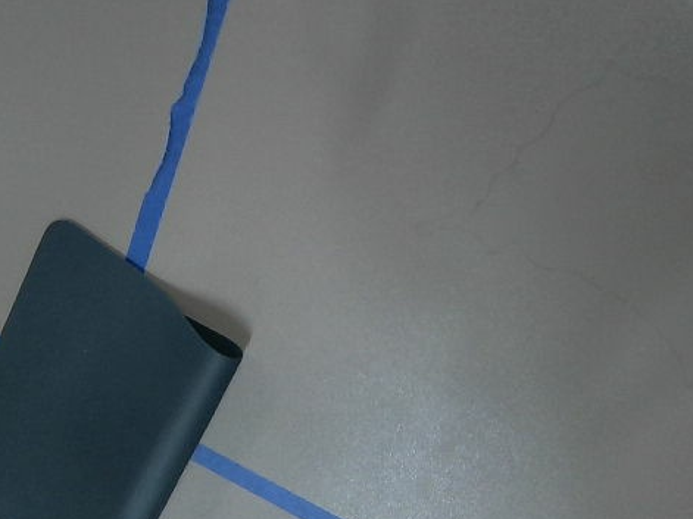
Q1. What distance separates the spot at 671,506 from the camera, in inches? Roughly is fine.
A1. 10 in, roughly.

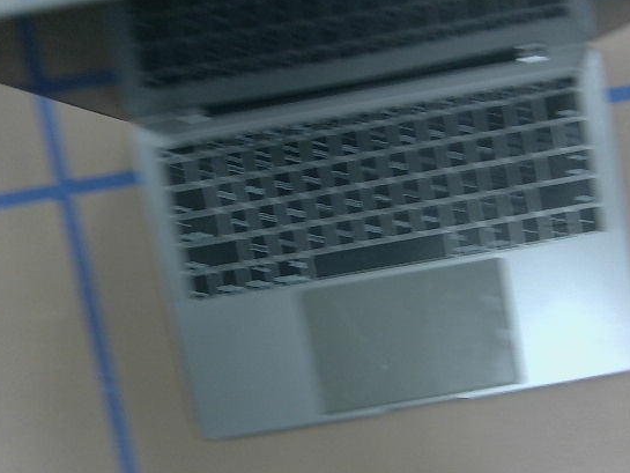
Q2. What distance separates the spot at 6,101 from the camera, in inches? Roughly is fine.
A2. 14 in, roughly.

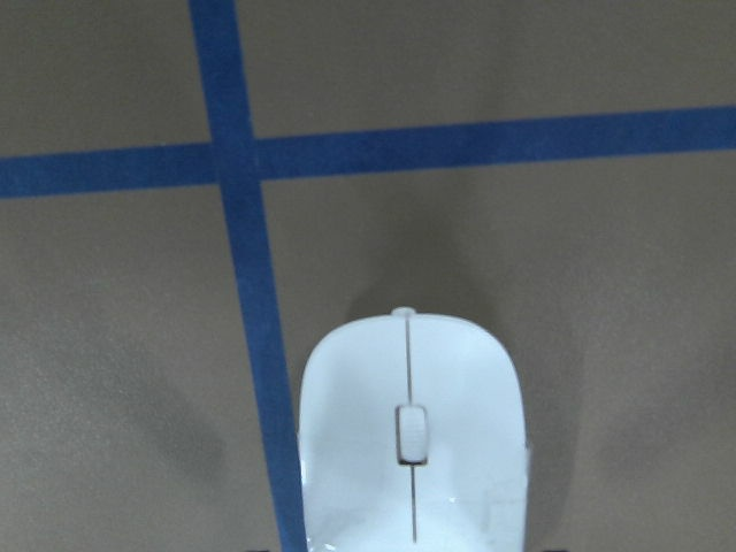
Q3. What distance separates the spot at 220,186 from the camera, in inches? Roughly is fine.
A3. 5 in, roughly.

